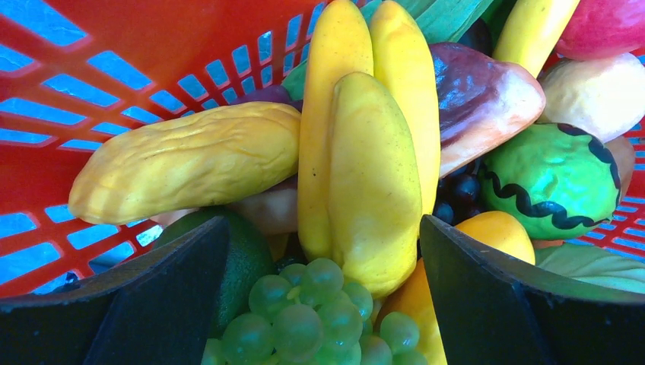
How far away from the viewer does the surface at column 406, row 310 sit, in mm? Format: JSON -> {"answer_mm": 169}
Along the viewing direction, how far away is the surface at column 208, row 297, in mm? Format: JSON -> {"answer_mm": 122}
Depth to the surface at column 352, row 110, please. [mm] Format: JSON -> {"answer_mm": 141}
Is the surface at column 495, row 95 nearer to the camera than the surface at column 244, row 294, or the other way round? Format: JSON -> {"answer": "surface at column 244, row 294"}
